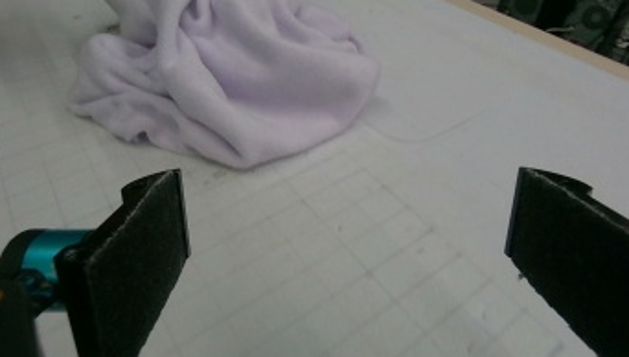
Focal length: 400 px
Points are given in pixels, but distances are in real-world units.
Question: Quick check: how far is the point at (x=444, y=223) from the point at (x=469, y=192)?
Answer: They're about 3.3 centimeters apart.

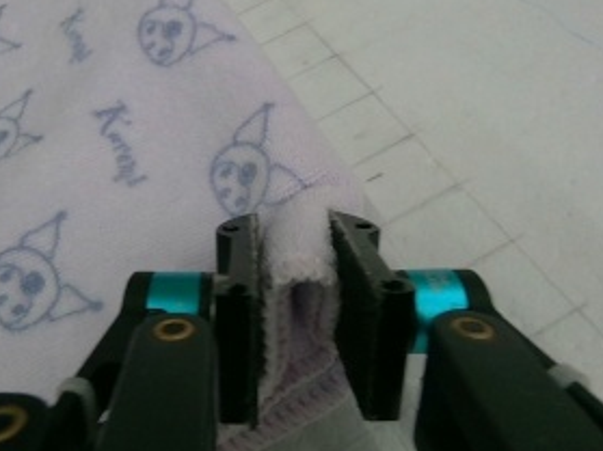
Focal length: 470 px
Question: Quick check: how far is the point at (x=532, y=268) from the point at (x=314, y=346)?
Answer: They're about 5.6 centimeters apart.

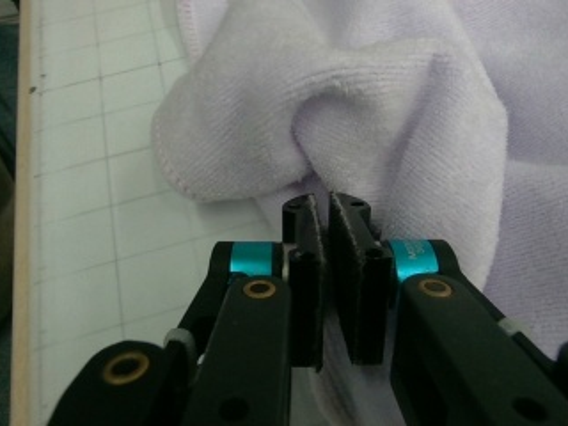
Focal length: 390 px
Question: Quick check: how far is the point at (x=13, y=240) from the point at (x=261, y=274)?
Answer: They're about 21.8 centimeters apart.

